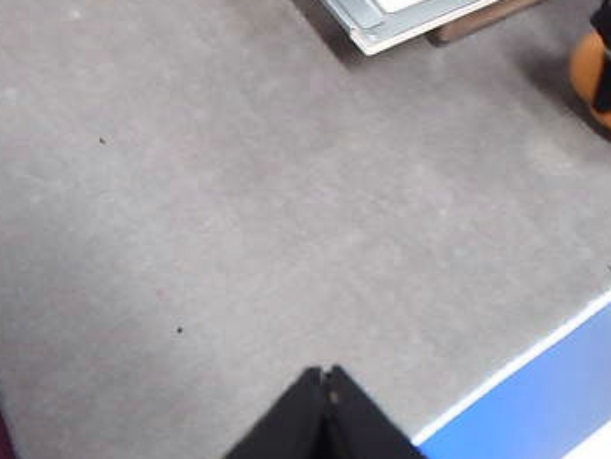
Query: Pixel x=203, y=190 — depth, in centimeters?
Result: 49 cm, roughly.
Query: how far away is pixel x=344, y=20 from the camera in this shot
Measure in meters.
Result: 0.50 m, roughly.
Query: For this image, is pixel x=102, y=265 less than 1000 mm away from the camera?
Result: Yes.
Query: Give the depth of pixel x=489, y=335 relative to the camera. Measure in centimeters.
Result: Roughly 46 cm.
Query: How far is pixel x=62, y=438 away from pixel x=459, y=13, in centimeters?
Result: 35 cm or so.
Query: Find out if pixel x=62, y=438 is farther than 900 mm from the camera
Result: No.
